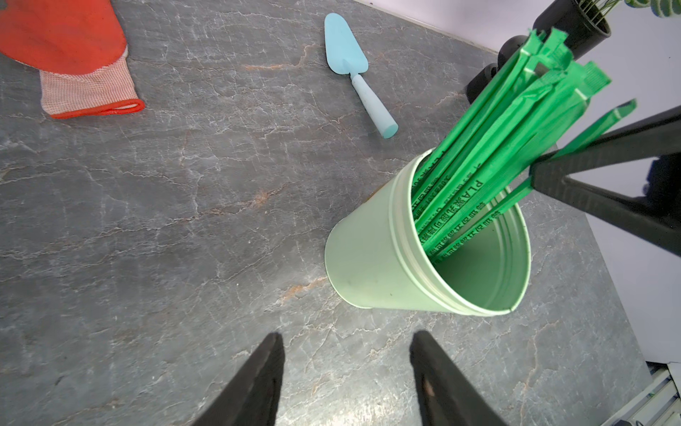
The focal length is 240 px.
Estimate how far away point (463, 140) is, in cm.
14.5
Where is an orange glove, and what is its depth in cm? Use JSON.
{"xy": [65, 37], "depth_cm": 23.3}
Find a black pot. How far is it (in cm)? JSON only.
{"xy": [564, 15], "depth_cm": 34.3}
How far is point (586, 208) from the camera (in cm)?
11.2
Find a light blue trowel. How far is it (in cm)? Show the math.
Position in the image: (346, 58)
Opposite edges: (325, 20), (389, 137)
Apparent span = √((389 - 325)² + (137 - 20)²) = 133 px
Real span ≈ 19.8 cm
Depth = focal length · real span / apparent span = 240 · 19.8 / 133 = 35.7 cm
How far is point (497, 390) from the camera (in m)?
0.31
